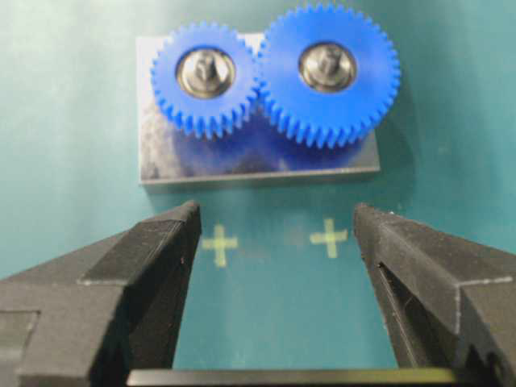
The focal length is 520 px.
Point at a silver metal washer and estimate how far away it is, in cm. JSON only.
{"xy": [205, 72], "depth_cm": 28.6}
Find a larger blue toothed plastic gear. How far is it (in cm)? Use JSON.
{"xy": [316, 117], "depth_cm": 28.7}
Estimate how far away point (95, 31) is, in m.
0.367
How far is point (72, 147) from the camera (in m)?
0.343
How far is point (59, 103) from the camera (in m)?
0.351
